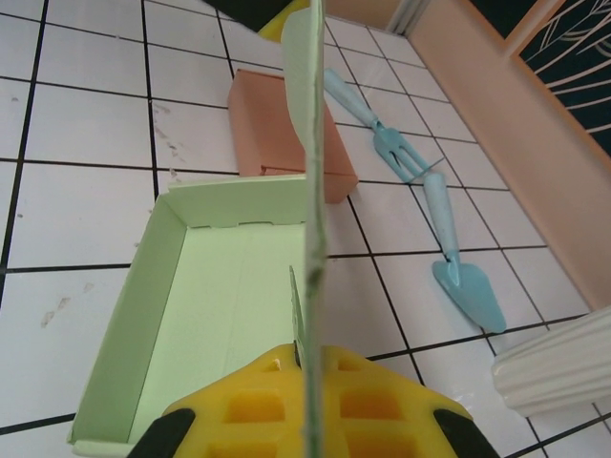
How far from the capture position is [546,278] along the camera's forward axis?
0.474m

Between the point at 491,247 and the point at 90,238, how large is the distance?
0.434 metres

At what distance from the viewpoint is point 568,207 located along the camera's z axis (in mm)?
525

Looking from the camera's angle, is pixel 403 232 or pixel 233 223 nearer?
pixel 233 223

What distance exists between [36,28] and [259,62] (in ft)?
0.813

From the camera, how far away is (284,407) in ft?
0.221

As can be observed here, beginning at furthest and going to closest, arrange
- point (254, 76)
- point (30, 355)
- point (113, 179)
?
point (254, 76), point (113, 179), point (30, 355)

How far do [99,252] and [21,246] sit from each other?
49 mm

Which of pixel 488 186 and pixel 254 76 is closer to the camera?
pixel 254 76

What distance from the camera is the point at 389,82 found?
62.1 centimetres

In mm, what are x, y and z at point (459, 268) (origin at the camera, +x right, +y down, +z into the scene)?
(167, 39, 408)

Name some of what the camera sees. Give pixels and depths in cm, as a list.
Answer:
- box (219, 315): 22.4 cm

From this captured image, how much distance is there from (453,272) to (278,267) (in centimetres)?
24.4

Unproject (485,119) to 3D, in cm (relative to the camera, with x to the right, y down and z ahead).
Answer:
(31.0, -19.5, 64.4)

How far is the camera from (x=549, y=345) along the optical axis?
0.306 meters

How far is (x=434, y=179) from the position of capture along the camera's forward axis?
0.448 metres

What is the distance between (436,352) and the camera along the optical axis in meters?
0.344

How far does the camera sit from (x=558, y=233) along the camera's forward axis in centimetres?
53.1
